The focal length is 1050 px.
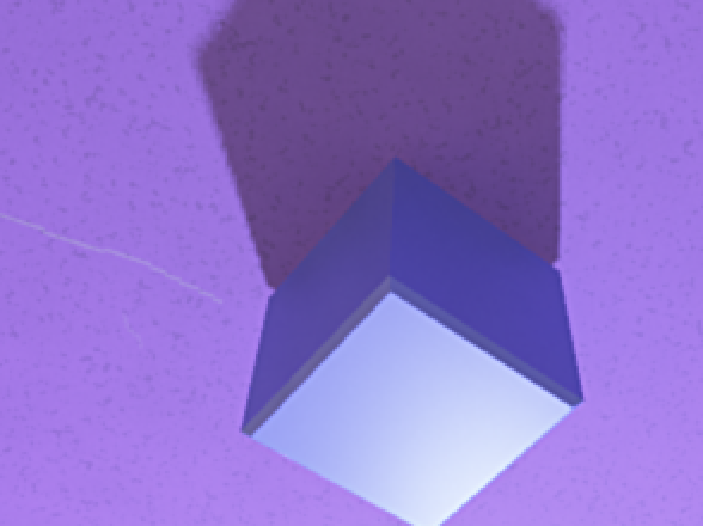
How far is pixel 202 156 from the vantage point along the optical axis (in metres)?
0.194

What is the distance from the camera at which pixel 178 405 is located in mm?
228

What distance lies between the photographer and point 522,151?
0.189m

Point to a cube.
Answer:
[412,352]

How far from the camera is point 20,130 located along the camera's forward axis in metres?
0.193

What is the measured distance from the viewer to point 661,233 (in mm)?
197

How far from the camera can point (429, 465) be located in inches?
7.03

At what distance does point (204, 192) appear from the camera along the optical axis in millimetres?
198
